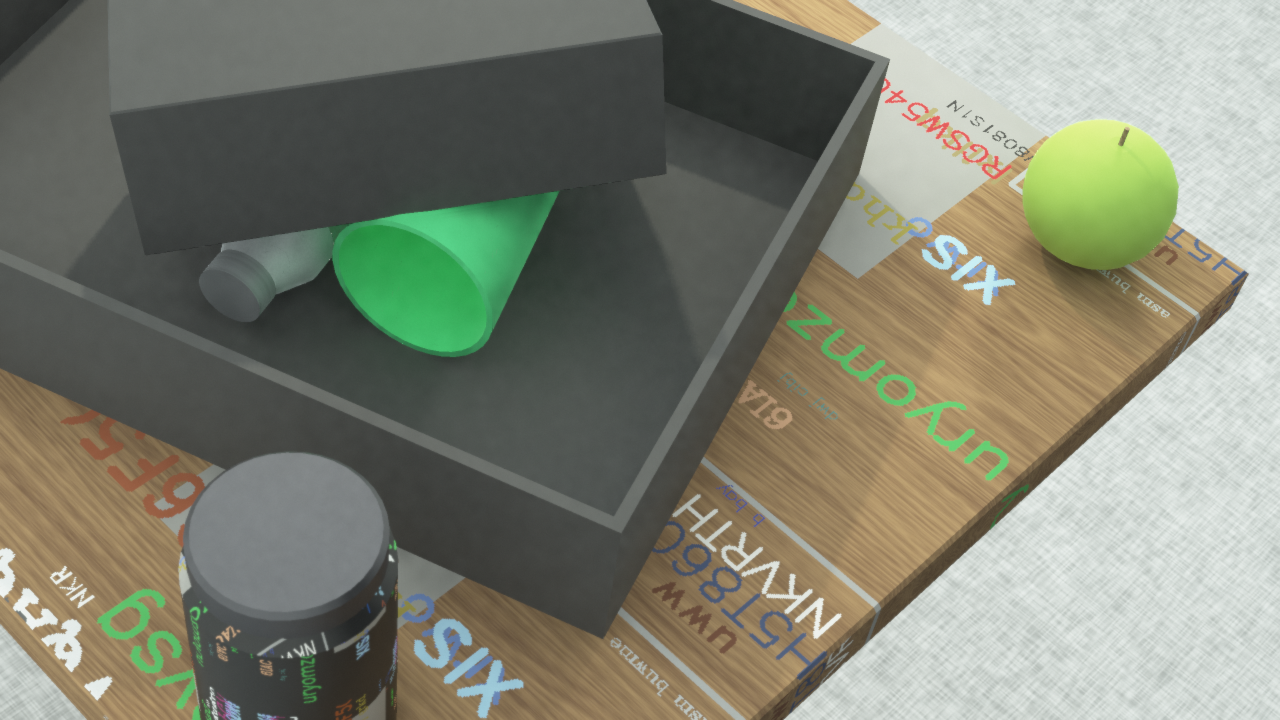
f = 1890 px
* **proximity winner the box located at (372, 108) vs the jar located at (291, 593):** jar
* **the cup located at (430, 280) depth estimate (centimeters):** 84.6
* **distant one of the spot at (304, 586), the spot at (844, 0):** spot at (844, 0)
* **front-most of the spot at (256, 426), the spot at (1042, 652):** spot at (256, 426)
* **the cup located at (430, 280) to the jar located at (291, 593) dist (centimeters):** 27.0
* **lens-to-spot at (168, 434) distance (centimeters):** 78.3
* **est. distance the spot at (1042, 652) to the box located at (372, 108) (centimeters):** 113.0
